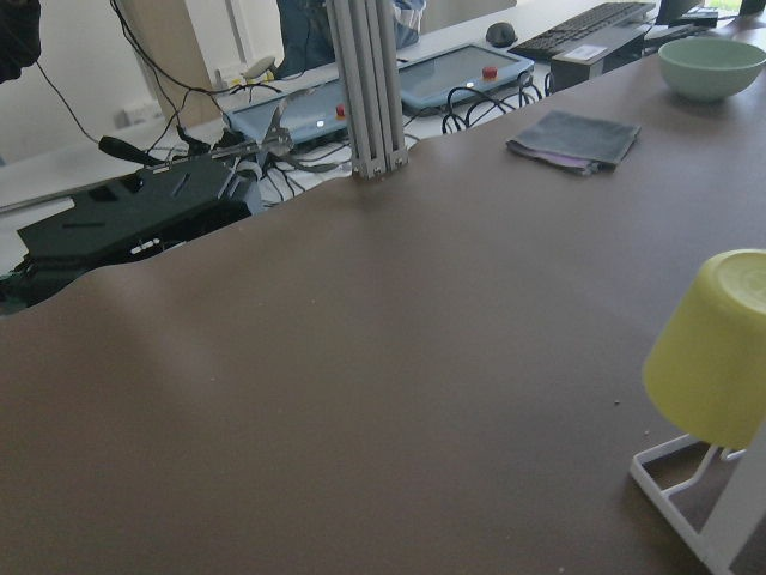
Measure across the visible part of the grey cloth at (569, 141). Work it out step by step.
Real size ≈ 12.7 cm
Endpoints: (522, 132), (626, 152)
Size in pixels = √((626 - 522)² + (152 - 132)²) = 106 px
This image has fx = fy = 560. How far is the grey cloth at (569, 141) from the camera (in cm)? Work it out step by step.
Distance from the camera = focal length · real size / size in pixels = 560 · 12.7 / 106 = 67.1 cm
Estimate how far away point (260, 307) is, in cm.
51.6
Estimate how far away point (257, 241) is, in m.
0.597
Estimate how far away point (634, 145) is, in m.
0.674
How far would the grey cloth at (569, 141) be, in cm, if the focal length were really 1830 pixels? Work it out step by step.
Distance from the camera = focal length · real size / size in pixels = 1830 · 12.7 / 106 = 219.3 cm
